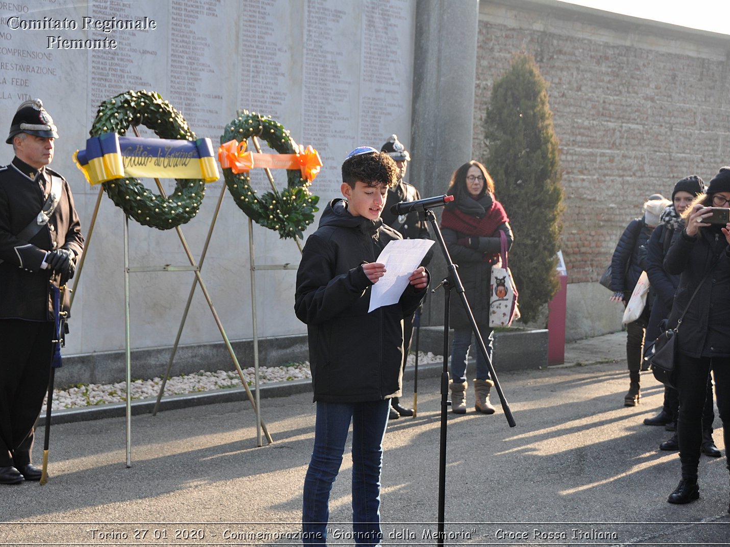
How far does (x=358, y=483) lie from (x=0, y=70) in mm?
5225

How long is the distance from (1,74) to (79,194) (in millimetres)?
1201

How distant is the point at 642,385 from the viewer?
9.06 m

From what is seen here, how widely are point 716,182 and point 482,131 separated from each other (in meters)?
6.80

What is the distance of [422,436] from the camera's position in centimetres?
654

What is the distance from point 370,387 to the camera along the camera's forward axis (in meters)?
3.64

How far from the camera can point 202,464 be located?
18.6 ft

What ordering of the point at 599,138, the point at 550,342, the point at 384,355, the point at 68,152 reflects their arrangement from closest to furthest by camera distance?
the point at 384,355, the point at 68,152, the point at 550,342, the point at 599,138

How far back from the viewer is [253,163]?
251 inches

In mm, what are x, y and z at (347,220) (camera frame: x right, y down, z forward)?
(-76, -231, 3710)

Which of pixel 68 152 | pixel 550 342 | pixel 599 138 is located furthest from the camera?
pixel 599 138

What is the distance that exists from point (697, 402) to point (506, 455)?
145 cm

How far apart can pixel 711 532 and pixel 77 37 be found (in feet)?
20.9

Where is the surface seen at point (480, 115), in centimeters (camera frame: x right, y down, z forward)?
(158, -217, 1164)

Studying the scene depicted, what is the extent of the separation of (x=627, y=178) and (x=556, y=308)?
409 cm

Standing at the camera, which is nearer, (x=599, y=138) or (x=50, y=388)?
(x=50, y=388)

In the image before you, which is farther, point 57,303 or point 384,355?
point 57,303

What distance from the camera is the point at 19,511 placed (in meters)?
4.63

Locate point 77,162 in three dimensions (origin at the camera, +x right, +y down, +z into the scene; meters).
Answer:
(-1.98, -0.76, 5.83)

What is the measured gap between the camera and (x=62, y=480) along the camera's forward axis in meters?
5.21

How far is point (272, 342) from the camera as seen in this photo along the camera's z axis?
899 cm

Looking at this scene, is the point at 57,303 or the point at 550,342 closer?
the point at 57,303

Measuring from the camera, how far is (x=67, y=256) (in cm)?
533
